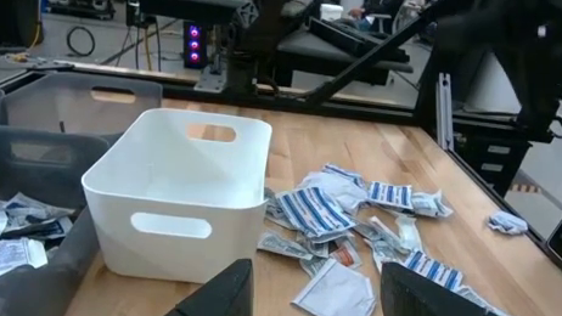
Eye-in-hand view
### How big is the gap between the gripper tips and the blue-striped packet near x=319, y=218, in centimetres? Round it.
The blue-striped packet near x=319, y=218 is 31cm away.

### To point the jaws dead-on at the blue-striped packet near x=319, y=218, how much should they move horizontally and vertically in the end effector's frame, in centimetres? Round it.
Shift 2cm to the right and 10cm down.

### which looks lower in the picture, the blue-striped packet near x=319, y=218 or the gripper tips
The gripper tips are lower in the picture.

